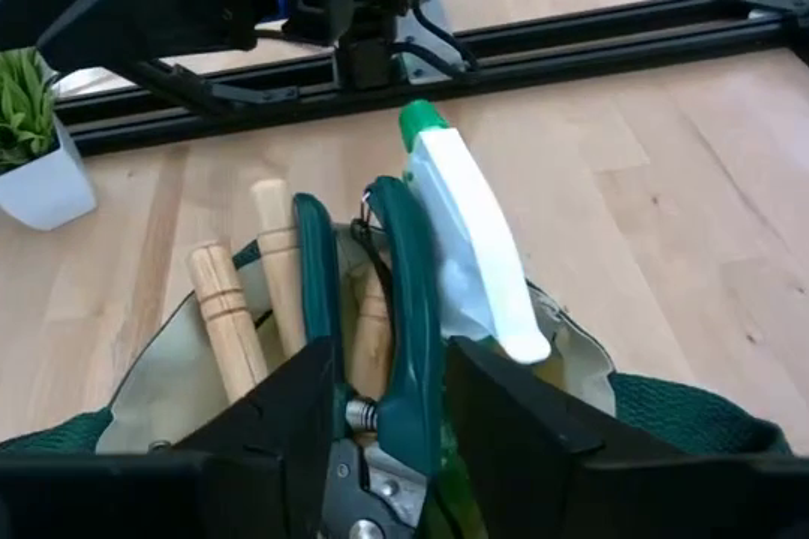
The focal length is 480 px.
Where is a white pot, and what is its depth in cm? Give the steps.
Pixel: (36, 189)
Edge pixels: (14, 216), (80, 157)
Apparent span = sqrt((80 - 14)^2 + (216 - 157)^2) = 89 px
Real span: about 6.9 cm
Depth = focal length * real span / apparent span = 480 * 6.9 / 89 = 37.2 cm
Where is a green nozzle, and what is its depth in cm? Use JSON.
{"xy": [420, 119], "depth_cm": 15.9}
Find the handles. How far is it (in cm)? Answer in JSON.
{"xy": [417, 393], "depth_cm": 14.6}
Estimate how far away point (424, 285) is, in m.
0.152
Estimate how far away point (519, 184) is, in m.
0.371
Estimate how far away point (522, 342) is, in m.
0.131
